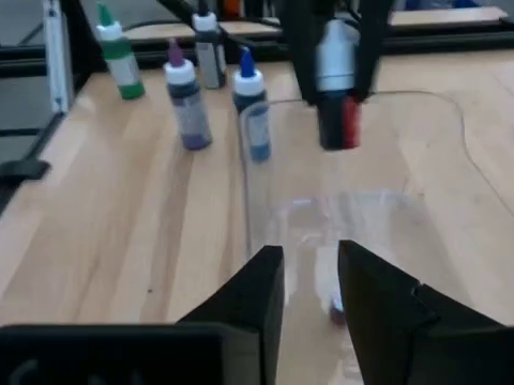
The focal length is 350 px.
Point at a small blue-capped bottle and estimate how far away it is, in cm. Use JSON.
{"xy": [248, 79], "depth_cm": 32.2}
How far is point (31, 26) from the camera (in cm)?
275.0
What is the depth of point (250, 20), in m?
0.639
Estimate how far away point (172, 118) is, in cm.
44.7
